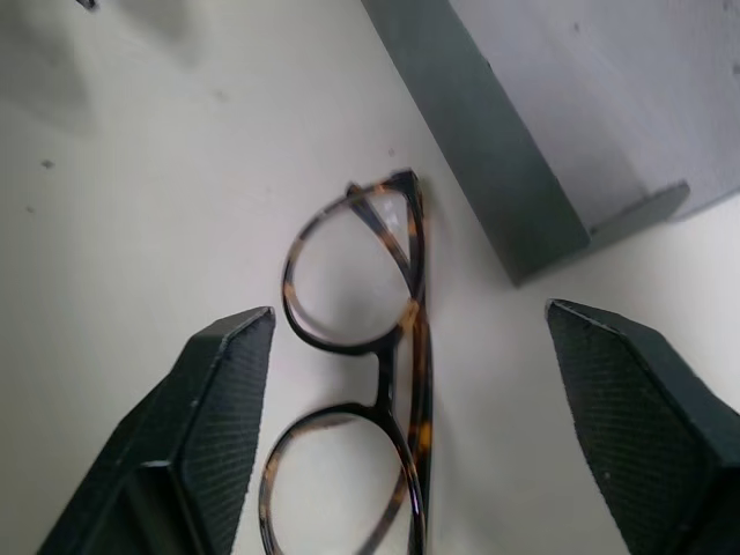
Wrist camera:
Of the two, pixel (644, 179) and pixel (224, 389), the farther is pixel (644, 179).
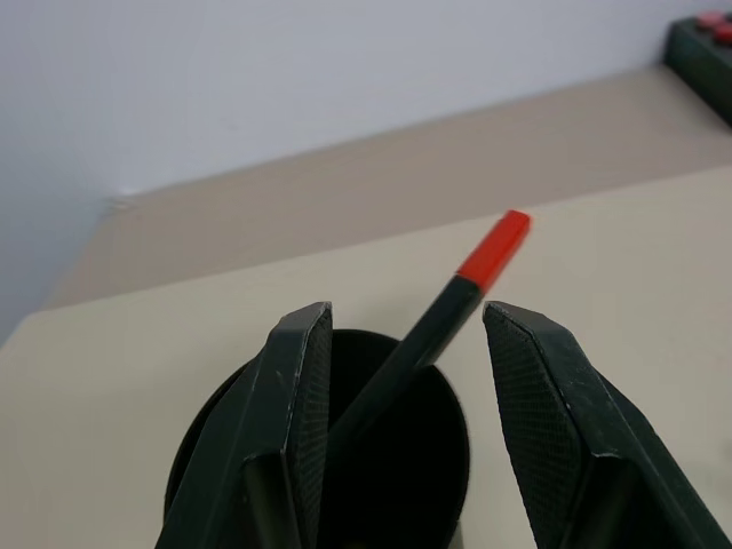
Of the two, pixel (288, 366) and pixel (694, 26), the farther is pixel (694, 26).
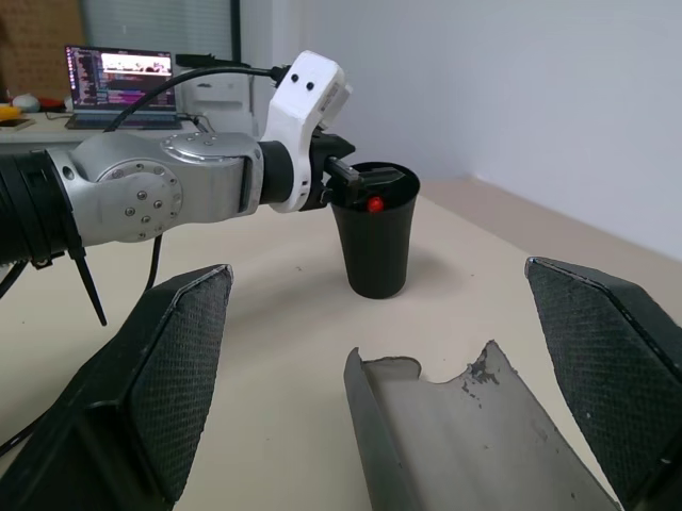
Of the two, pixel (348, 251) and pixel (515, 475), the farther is pixel (348, 251).
